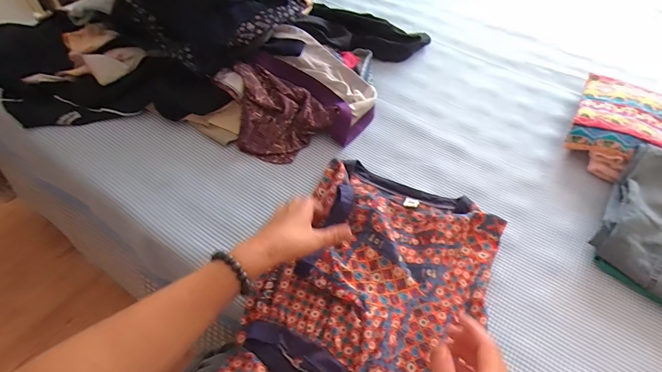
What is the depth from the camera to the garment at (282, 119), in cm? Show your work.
Edges: (215, 76), (322, 130)
Physical size parallel to the image plane ≈ 21.1 cm
Apparent size = √((322 - 215)² + (130 - 76)²) = 120 px
Focal length ≈ 350 px
Distance = focal length · physical size / apparent size = 350 · 21.1 / 120 = 61.5 cm
